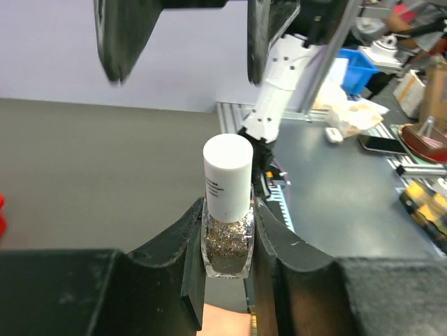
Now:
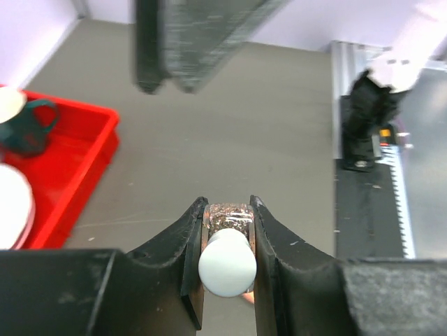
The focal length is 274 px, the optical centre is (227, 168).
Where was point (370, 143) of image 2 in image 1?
[259, 185]
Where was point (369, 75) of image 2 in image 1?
[246, 132]
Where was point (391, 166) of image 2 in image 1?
[279, 202]
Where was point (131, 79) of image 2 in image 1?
[17, 154]
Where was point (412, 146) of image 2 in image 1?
[290, 183]
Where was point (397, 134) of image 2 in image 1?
[278, 174]
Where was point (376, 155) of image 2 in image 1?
[266, 194]
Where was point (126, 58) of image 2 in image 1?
[10, 133]
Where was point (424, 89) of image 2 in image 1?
[292, 135]
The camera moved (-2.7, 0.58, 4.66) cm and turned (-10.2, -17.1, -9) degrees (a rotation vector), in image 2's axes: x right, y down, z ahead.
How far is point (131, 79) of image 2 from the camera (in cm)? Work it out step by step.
In image 1: (17, 154)
Lens distortion: small
Without the rotation = (17, 154) rotated by (10.2, 17.1, 9) degrees = (128, 87)
Parallax in y = 87 − 79 = 8 px, too small to triangulate
Depth ≈ 64.3 cm
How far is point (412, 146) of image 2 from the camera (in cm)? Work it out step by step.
In image 1: (290, 183)
Lens distortion: small
Without the rotation = (290, 183) rotated by (10.2, 17.1, 9) degrees = (386, 151)
Parallax in x = 386 − 412 = -26 px
Pixels from centre = 386 − 227 = 159 px
Depth = (focal length × move right − pixels from centre × move ahead) / parallax = (274 × (-2.7) − 159 × 4.66) / (-26) = (-739.8 − 740.94) / (-26) = -1480.74 / (-26) = 57.0 cm
